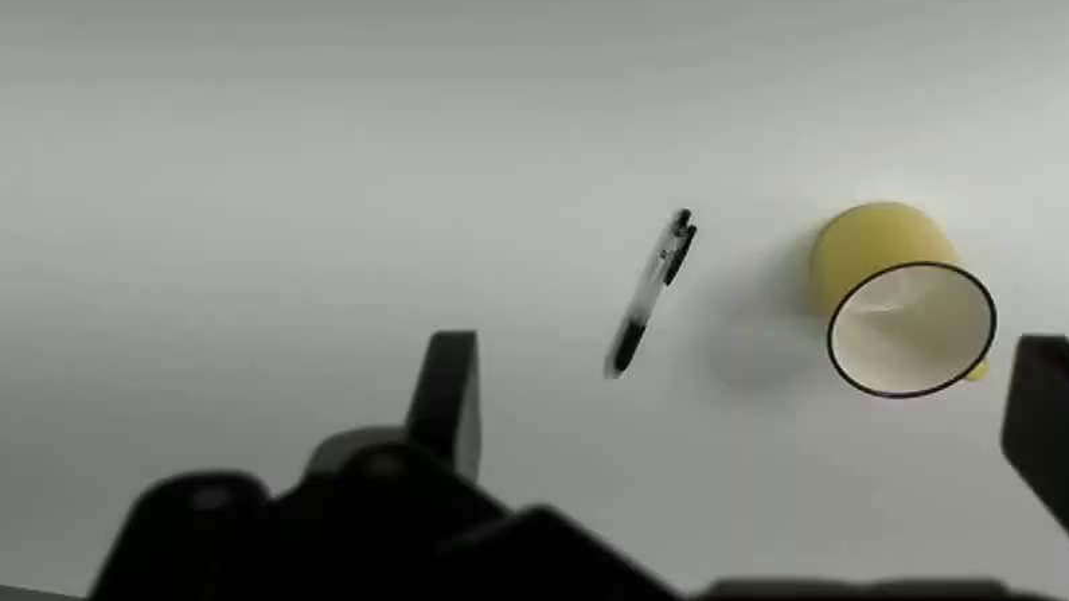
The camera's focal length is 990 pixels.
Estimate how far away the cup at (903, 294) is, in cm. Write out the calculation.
Physical size ~ 11.9 cm
Opposite edges: (880, 201), (927, 392)
Size in the image = sqrt((927 - 880)**2 + (392 - 201)**2) = 197 px
Distance = focal length * physical size / size in the image = 990 * 11.9 / 197 = 59.8 cm
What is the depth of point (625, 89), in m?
0.590
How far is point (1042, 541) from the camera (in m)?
0.780
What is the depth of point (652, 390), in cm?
71.0
